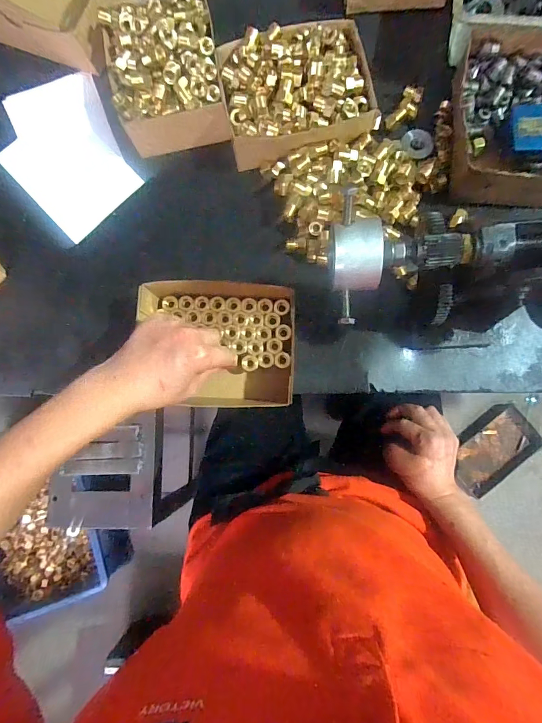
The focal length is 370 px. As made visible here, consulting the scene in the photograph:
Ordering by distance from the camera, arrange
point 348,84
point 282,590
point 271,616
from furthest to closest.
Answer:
point 348,84 > point 282,590 > point 271,616

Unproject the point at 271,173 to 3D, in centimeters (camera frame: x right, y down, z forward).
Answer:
(0.0, -21.3, 42.2)

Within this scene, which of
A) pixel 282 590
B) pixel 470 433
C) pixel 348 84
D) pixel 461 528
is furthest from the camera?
pixel 470 433

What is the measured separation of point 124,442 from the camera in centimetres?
63.8

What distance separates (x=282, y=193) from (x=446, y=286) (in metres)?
0.22

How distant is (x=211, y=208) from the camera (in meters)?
0.45

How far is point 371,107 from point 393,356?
27.0 cm

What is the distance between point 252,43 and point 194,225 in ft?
0.64

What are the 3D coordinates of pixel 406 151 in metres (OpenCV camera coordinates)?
(0.150, -0.232, 0.413)

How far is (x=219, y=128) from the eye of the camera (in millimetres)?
413

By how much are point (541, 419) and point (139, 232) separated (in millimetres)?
1028

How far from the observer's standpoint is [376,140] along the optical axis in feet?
1.36

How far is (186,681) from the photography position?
0.21m

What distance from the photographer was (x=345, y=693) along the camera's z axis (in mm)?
183

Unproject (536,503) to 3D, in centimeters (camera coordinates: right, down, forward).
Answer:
(67.5, 36.0, 94.8)

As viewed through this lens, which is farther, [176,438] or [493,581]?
[176,438]

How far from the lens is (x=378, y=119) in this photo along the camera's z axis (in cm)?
42.0

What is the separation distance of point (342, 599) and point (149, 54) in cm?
53.1

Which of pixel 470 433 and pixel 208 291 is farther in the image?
pixel 470 433

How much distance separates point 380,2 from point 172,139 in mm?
295

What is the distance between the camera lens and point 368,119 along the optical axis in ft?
1.33

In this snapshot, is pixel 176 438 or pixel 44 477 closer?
pixel 44 477

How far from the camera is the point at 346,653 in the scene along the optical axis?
0.21 metres
